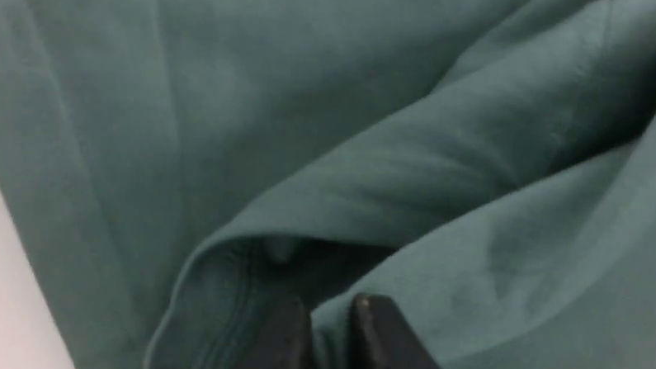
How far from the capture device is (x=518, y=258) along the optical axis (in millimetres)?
180

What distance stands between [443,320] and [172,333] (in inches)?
2.42

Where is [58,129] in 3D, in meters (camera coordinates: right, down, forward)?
(-0.067, -0.014, 0.184)

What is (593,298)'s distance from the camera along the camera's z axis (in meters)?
0.192

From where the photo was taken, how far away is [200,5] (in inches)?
7.38

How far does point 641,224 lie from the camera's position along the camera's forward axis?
0.191 meters

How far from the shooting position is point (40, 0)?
0.180m

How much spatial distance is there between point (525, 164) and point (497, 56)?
0.094 ft

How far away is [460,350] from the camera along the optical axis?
0.582 ft

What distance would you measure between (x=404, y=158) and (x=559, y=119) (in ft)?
0.133

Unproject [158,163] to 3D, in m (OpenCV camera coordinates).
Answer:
(-0.043, -0.005, 0.187)

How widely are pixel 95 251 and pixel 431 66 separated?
97 millimetres

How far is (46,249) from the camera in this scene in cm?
18.7

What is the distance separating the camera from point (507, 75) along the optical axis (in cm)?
18.0

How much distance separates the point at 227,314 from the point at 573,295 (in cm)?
8.7

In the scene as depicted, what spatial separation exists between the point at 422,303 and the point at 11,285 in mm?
104

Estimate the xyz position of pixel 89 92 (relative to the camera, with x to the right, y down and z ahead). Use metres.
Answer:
(-0.059, -0.023, 0.184)

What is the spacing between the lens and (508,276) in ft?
0.588
